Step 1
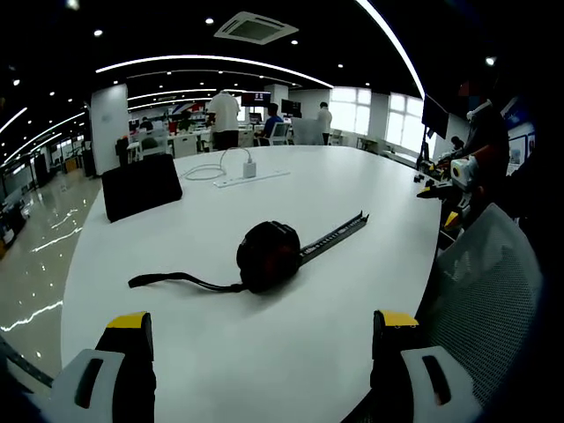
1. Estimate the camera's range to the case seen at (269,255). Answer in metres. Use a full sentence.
The z-distance from the camera to the case seen at (269,255) is 0.21 m.
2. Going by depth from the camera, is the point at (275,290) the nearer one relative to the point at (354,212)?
Yes.
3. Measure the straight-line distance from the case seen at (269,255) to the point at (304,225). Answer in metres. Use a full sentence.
The estimated distance from the point at (304,225) to the case seen at (269,255) is 0.20 m.
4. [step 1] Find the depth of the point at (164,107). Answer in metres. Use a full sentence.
The estimated depth of the point at (164,107) from the camera is 4.88 m.
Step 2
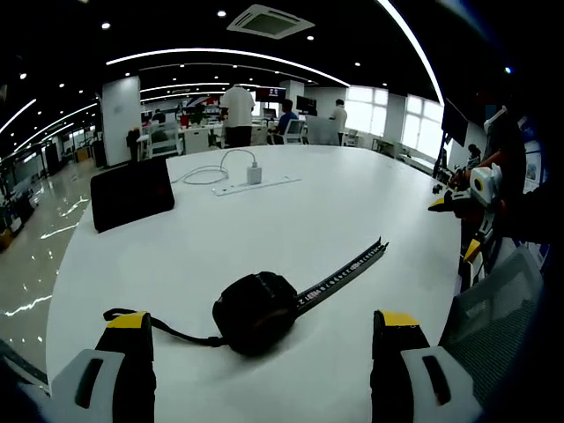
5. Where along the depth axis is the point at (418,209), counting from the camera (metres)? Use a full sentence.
From where the picture was taken, the point at (418,209) is about 0.52 m away.
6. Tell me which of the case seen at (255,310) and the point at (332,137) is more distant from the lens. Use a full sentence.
Of the pair the case seen at (255,310) and the point at (332,137), the one farther out is the point at (332,137).
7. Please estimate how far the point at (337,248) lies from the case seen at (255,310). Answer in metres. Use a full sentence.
The straight-line distance between the point at (337,248) and the case seen at (255,310) is 0.23 m.
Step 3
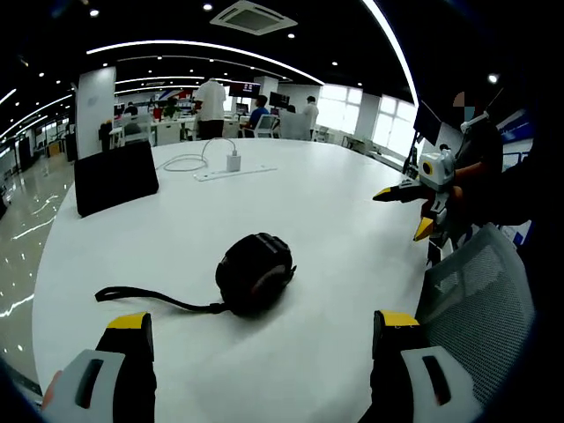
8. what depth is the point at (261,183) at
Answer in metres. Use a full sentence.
The camera is separated from the point at (261,183) by 0.53 m.
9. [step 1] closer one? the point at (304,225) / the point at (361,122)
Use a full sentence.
Depth-wise, of the point at (304,225) and the point at (361,122), the nearer is the point at (304,225).
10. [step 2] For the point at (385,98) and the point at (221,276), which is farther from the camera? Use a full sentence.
Seen from the camera, of the point at (385,98) and the point at (221,276) the further one is the point at (385,98).
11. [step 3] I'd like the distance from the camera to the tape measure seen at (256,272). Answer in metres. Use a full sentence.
The tape measure seen at (256,272) is at a depth of 0.17 m.
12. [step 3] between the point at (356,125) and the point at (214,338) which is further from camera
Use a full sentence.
Of the point at (356,125) and the point at (214,338), the one sitting further away is the point at (356,125).
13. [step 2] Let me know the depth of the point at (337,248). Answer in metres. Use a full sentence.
The point at (337,248) lies at roughly 0.33 m from the camera.
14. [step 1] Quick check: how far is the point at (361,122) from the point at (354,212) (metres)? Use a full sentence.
The actual distance between the point at (361,122) and the point at (354,212) is close to 6.02 m.
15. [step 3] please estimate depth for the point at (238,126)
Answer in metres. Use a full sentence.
The scene depth at the point at (238,126) is 3.47 m.
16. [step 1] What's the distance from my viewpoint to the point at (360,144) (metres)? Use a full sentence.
Seen from the camera, the point at (360,144) lies at a depth of 4.82 m.
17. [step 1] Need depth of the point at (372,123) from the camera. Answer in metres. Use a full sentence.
The point at (372,123) sits 4.53 m from the camera.
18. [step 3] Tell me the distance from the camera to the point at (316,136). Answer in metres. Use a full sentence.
From the lens, the point at (316,136) is about 5.45 m away.
